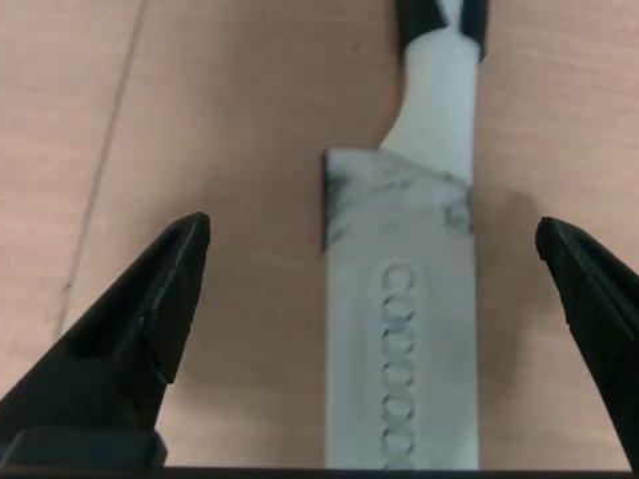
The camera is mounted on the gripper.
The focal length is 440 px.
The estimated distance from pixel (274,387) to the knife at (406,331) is 4.1 centimetres.
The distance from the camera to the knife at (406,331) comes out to 12.5 centimetres.
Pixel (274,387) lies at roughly 12.7 centimetres from the camera.
